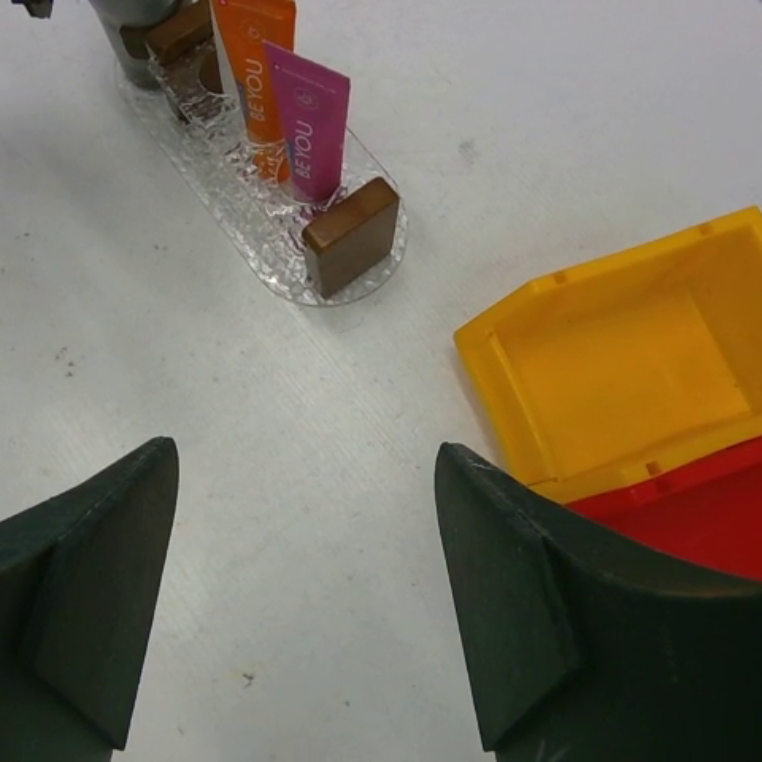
What's the distance from the claw tips to the pink toothpaste?
(a) 217mm (b) 401mm (c) 118mm
a
